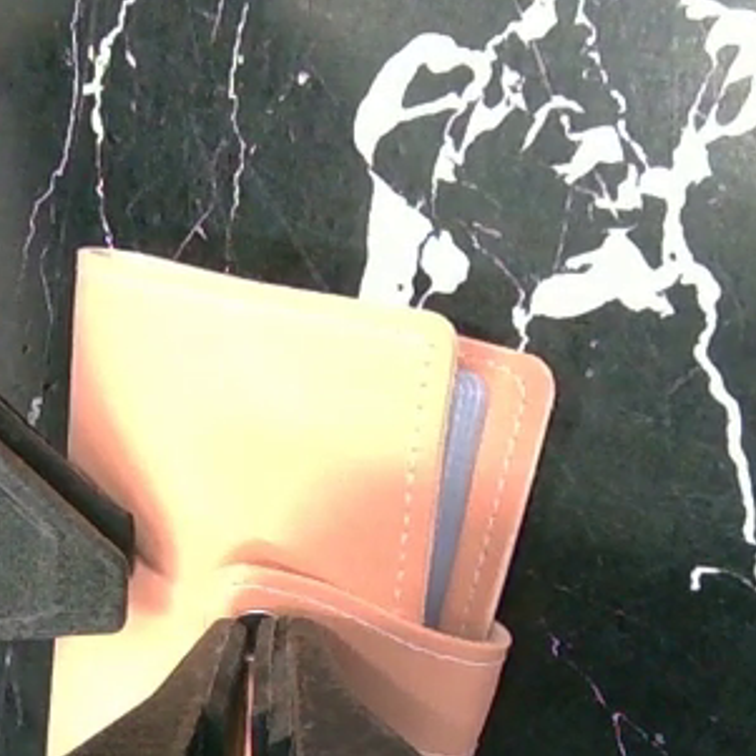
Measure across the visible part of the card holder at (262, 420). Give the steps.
Actual size ≈ 6.5 cm
Edge pixels: (125, 507), (516, 532)
Apparent size = sqrt((516 - 125)^2 + (532 - 507)^2) = 392 px
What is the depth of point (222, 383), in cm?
15.0
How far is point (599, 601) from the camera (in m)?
0.15
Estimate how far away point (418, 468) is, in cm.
14.2
